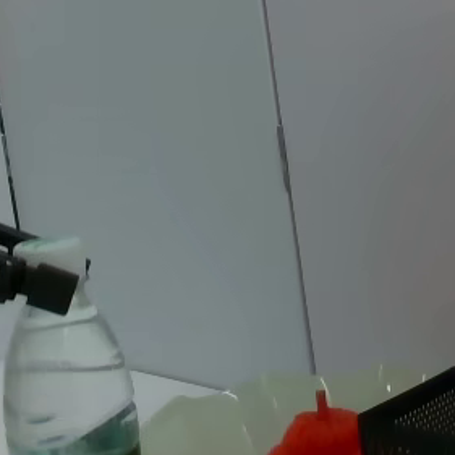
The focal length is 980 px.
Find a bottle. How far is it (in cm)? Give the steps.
Location: (70, 412)
Edge pixels: (4, 405), (133, 390)
Apparent size = √((133 − 4)² + (405 − 390)²) = 130 px
True size ≈ 6.0 cm
Depth = focal length × true size / apparent size = 980 × 6.0 / 130 = 45.2 cm
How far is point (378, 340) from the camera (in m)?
0.669
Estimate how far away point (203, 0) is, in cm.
74.8
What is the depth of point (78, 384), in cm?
44.8
